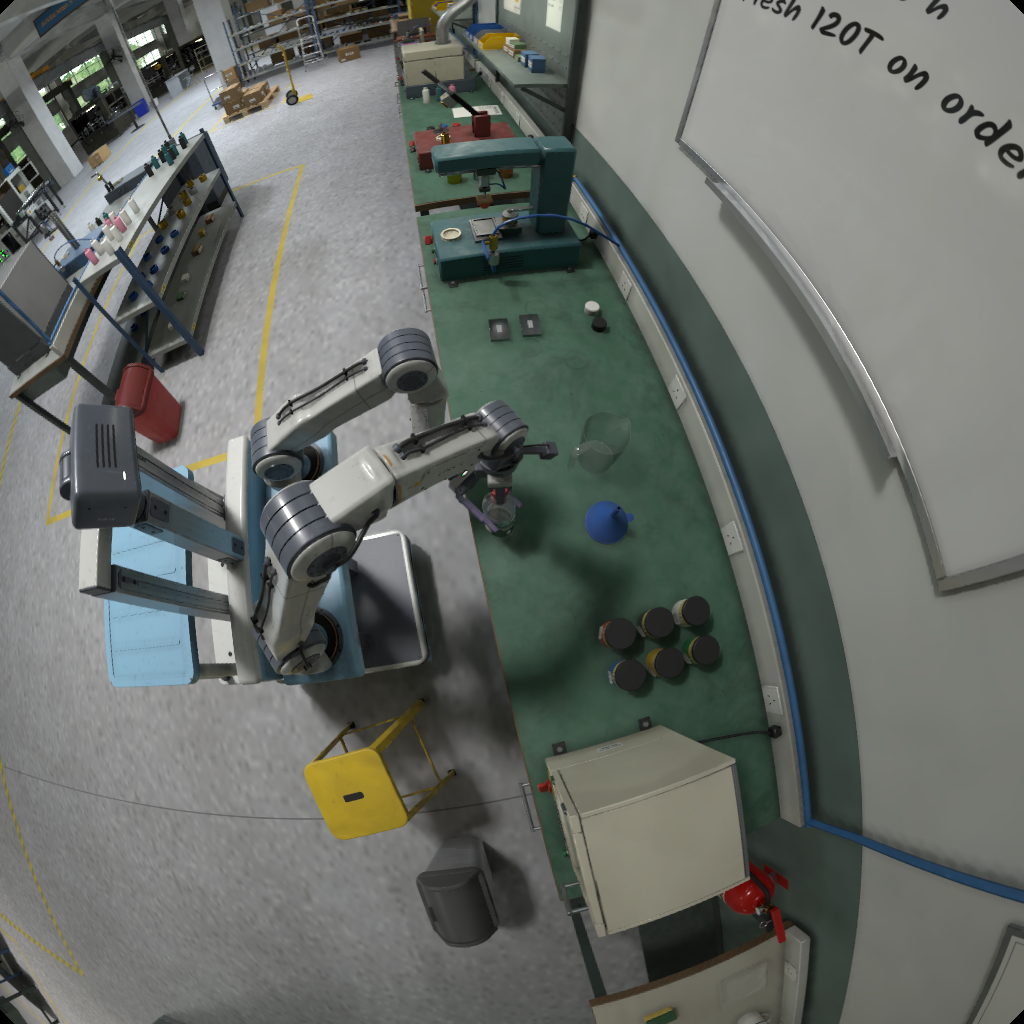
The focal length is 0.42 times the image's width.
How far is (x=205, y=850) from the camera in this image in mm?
1380

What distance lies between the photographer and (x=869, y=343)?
0.51 meters

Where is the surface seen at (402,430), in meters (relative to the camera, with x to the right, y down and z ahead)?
(-0.553, -0.412, 2.102)

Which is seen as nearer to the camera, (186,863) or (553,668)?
(553,668)

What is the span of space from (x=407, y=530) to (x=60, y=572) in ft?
8.79

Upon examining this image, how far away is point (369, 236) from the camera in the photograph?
8.496 ft

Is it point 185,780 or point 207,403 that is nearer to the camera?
point 185,780

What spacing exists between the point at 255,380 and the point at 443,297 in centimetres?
158.5

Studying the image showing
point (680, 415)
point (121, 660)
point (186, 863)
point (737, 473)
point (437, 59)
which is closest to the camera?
point (121, 660)

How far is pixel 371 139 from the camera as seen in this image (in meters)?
3.18

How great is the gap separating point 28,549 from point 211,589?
2.79 meters

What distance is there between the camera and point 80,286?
4.266 feet

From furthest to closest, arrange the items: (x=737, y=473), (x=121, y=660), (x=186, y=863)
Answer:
(x=186, y=863), (x=737, y=473), (x=121, y=660)

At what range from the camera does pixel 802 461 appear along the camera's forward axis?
0.79m

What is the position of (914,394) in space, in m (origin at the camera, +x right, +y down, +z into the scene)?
(0.633, -0.185, 0.448)

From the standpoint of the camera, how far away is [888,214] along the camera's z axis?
0.36m

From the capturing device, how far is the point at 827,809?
0.71 meters

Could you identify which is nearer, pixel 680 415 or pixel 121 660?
pixel 121 660

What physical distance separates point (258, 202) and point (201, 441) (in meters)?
2.70

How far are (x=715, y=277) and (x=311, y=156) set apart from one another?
4.68 meters

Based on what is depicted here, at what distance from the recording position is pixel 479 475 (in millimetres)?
715

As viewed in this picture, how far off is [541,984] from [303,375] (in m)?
3.62

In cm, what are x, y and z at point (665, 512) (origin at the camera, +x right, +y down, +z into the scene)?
(41.2, 0.1, 110.7)
